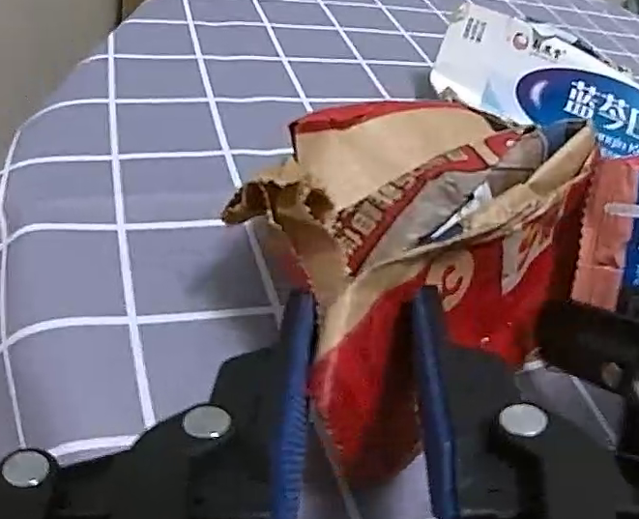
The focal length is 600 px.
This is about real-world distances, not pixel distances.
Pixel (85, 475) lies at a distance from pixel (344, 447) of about 2.0 in.
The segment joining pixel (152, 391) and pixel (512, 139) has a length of 4.3 in.
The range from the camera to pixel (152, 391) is 5.4 in.
